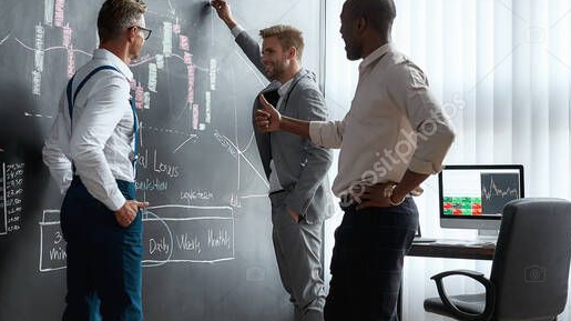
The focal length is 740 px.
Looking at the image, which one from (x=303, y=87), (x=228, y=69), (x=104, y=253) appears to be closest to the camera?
(x=104, y=253)

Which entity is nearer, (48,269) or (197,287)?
(48,269)

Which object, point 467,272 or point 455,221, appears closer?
point 467,272

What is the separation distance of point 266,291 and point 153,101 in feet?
4.41

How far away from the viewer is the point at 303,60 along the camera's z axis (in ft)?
14.8

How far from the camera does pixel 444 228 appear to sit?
399 centimetres

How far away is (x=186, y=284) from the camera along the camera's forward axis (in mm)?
3552

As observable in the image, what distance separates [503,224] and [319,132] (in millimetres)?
802

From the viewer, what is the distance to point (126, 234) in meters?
2.61

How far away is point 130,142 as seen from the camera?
9.01ft

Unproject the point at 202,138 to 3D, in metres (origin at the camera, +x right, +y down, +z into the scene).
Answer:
(-0.40, -0.11, 3.68)

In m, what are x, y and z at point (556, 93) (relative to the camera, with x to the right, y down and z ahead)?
(1.46, -0.36, 3.95)

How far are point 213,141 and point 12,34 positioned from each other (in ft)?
3.88

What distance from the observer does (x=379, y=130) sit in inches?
92.1

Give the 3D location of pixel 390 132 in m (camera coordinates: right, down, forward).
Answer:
(0.33, -0.09, 2.33)

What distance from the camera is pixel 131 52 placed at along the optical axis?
2831 mm

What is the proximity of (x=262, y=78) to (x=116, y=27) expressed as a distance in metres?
1.46

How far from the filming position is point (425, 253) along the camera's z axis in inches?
138

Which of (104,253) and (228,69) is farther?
(228,69)

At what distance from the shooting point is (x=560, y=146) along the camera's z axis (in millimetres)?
3924

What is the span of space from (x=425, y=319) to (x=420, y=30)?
1.69 m

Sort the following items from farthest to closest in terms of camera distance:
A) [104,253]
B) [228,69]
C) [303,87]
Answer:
[228,69]
[303,87]
[104,253]

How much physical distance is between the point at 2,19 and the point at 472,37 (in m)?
2.53
